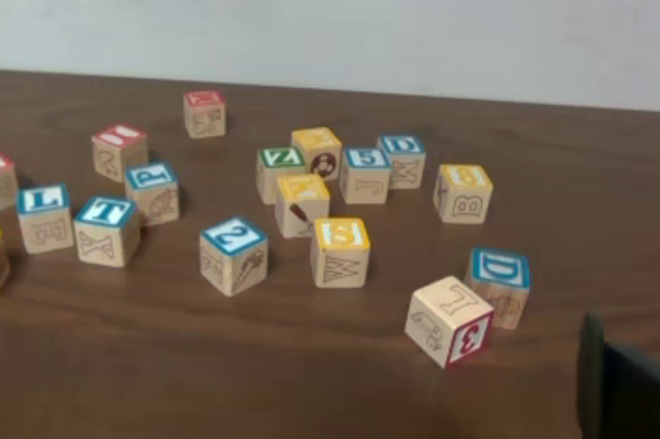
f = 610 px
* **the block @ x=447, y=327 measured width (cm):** 4.5
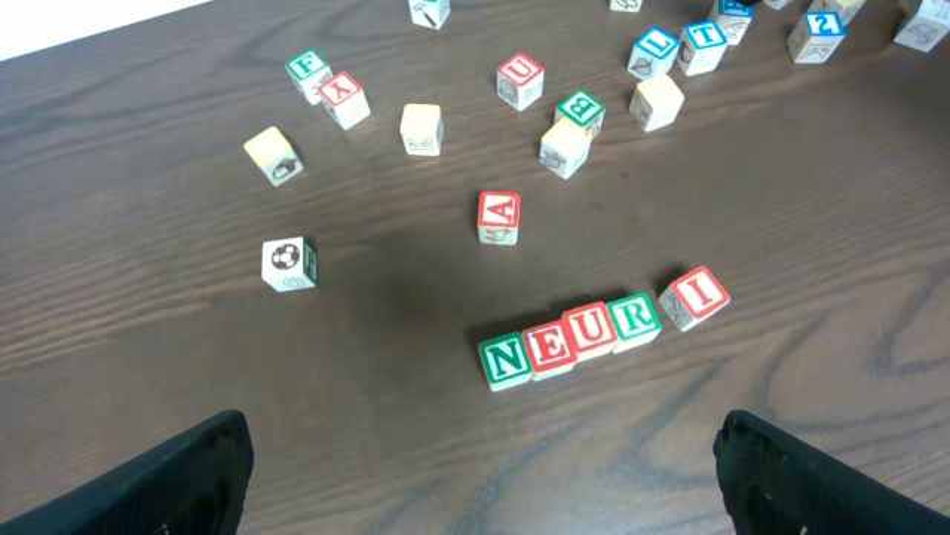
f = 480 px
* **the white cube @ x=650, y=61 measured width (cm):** 3.7
